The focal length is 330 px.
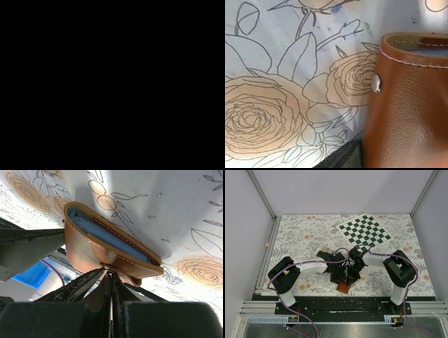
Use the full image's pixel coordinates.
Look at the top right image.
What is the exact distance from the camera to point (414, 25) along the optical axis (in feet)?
0.381

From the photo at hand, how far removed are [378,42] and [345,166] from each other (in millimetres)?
44

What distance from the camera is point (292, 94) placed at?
0.126 meters

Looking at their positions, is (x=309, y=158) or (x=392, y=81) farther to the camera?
(x=309, y=158)

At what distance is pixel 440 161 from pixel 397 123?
0.034 metres

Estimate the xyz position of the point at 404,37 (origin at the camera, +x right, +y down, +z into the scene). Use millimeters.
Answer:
(24, -16, 116)

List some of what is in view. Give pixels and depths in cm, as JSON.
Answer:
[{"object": "card holder", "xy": [425, 131], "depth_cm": 12.6}]

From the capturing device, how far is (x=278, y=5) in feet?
0.341

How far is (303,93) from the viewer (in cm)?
12.6

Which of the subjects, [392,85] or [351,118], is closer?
[392,85]

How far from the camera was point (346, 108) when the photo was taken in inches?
5.30

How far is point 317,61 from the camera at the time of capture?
0.118 metres

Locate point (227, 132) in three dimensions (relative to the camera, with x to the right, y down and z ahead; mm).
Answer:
(-38, 18, 131)

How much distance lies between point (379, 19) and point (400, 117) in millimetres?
37

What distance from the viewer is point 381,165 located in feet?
0.455

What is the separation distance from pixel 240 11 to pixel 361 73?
0.148ft

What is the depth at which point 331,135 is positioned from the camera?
143 mm

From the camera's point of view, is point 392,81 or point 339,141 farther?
point 339,141
